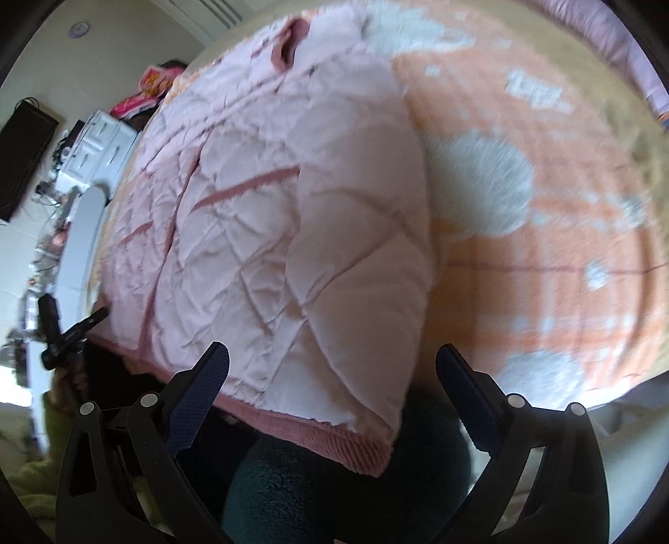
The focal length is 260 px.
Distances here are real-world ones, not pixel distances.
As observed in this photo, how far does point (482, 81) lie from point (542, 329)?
233 millimetres

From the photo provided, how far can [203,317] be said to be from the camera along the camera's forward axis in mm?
188

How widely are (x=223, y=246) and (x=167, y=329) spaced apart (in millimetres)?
106

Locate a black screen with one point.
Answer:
(25, 159)

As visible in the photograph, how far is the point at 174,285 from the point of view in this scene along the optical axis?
0.222 m

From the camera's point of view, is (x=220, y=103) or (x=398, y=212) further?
(x=220, y=103)

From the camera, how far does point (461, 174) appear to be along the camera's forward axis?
15.2 cm

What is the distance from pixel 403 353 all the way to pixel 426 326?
0.043 meters

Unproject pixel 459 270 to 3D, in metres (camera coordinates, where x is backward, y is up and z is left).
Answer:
(-0.139, 0.003, -0.075)

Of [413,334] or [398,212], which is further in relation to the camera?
[398,212]

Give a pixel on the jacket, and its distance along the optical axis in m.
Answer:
(294, 231), 0.173 m

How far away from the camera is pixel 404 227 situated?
13.1cm

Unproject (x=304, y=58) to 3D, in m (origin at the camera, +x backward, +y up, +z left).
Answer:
(-0.237, 0.274, 0.036)

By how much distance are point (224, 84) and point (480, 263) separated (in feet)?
1.313

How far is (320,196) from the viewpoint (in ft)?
0.547

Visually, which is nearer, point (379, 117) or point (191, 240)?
point (379, 117)

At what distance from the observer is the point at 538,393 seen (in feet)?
0.324

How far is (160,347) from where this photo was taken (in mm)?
215

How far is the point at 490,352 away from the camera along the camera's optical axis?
12.0 centimetres
